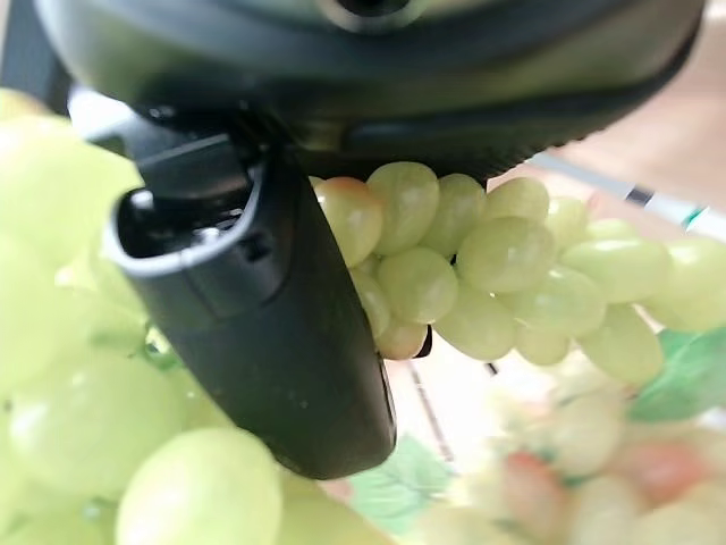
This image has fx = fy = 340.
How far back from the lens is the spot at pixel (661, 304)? 97 mm
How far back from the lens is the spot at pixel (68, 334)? 66 mm
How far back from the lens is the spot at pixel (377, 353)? 85 mm
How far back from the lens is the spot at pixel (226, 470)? 62 mm
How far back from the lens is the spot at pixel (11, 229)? 64 mm
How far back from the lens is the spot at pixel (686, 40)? 45 mm
